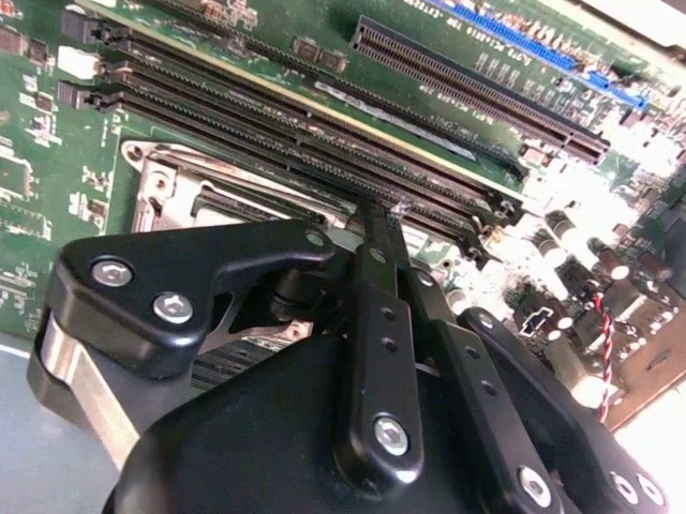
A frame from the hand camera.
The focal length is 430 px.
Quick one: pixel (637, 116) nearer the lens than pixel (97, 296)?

No

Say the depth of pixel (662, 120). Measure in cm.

14.1

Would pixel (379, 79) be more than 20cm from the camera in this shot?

No

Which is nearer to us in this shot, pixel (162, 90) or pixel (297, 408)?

pixel (297, 408)

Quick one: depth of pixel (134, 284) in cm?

7.2

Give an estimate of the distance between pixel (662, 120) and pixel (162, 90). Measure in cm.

16.6

